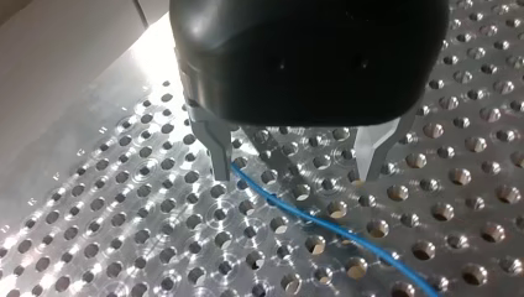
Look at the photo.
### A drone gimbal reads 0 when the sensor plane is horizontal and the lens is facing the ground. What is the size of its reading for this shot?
39°

